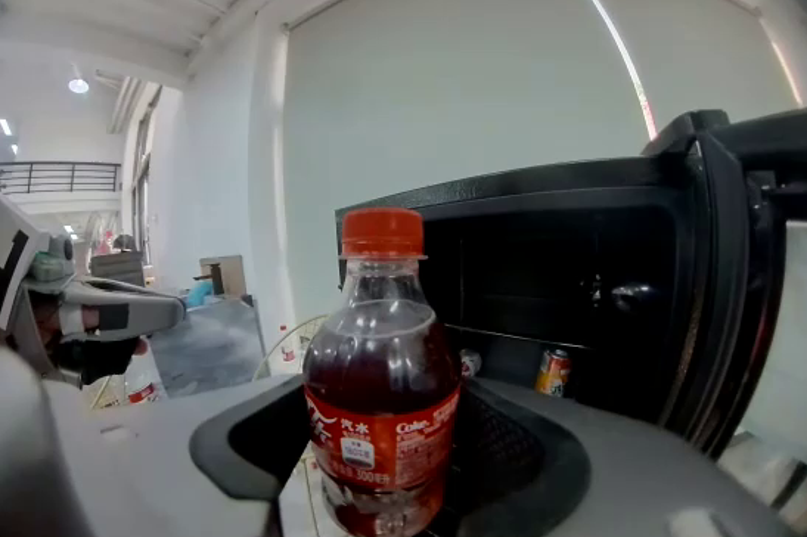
<question>What's the overall length of the cap at <375, 232>?
(A) 0.053 m
(B) 0.027 m
(C) 0.013 m</question>
<answer>(B)</answer>
<question>What's the z-distance of the cap at <375, 232> from the camera?
(A) 0.068 m
(B) 0.044 m</question>
<answer>(A)</answer>
<question>How wide does the hand have to open to take the cap at <375, 232>? I need it in m.</question>
<answer>0.015 m</answer>
<question>Which of the two, the soda bottle or the can at <555, 366>, is further from the camera?
(A) the soda bottle
(B) the can</question>
<answer>(B)</answer>
<question>Work out how far the cap at <375, 232> is from the can at <555, 366>.
(A) 0.212 m
(B) 0.459 m</question>
<answer>(B)</answer>
